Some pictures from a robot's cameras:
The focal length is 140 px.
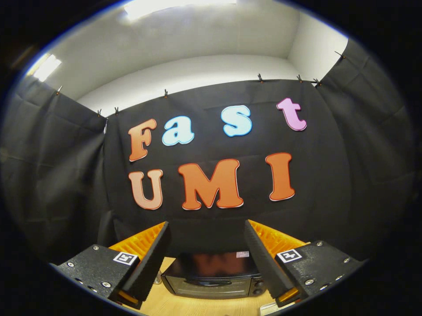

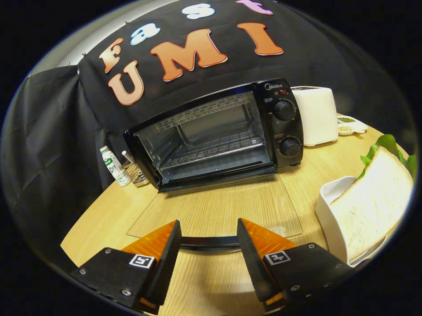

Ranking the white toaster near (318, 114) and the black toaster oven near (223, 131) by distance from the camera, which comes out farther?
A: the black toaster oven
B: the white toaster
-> A
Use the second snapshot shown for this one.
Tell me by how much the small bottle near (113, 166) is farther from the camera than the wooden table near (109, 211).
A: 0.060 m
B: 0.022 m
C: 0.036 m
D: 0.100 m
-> D
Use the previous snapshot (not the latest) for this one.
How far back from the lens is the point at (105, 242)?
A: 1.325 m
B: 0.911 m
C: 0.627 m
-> C
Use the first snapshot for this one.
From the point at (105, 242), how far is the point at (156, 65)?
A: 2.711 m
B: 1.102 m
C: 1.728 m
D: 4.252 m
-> A
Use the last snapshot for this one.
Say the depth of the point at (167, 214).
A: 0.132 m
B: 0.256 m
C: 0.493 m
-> B
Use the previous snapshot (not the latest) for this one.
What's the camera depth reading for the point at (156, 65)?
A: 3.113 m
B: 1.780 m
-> B
